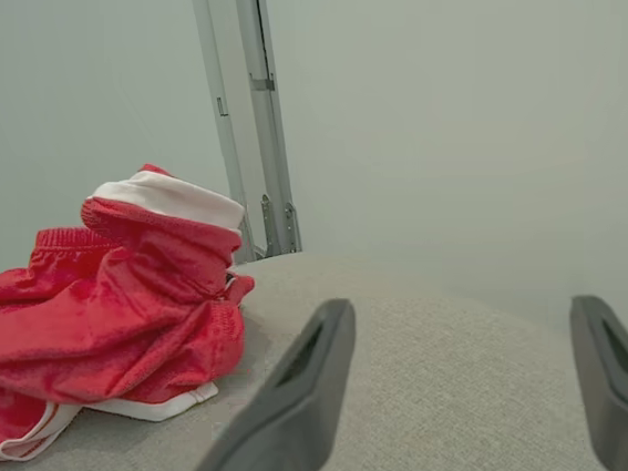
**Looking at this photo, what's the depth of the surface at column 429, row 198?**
0.894 m

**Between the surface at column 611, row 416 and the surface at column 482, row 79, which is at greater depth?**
the surface at column 482, row 79

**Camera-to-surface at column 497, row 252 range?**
0.800 m

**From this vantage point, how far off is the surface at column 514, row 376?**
0.361 m

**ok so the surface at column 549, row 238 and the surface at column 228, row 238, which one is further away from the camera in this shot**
the surface at column 549, row 238

